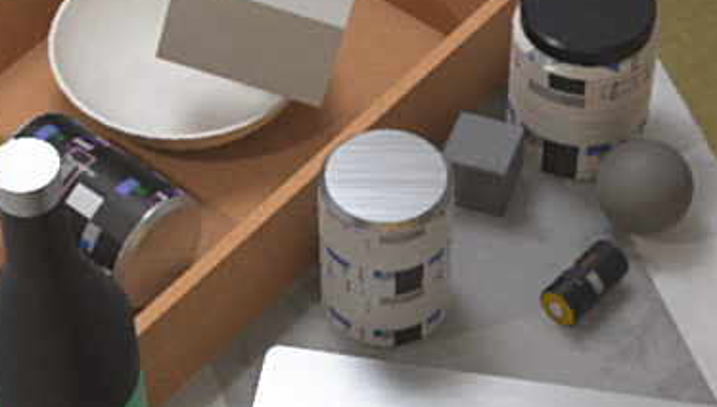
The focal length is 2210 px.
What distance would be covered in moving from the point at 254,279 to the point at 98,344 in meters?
0.242

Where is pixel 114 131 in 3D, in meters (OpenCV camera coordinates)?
(-0.145, -0.043, 1.310)

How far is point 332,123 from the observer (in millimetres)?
1366

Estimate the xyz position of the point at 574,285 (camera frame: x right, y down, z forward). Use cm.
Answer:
(12.2, 4.6, 125.4)

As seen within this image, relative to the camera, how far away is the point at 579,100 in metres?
1.278

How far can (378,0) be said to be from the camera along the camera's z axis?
1.435m

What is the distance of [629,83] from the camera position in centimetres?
127.7

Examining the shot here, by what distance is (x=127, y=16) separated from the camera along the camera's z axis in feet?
4.599

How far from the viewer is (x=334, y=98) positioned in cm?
137.9

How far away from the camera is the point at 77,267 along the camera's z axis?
3.278 ft

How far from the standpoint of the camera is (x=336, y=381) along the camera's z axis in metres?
1.229

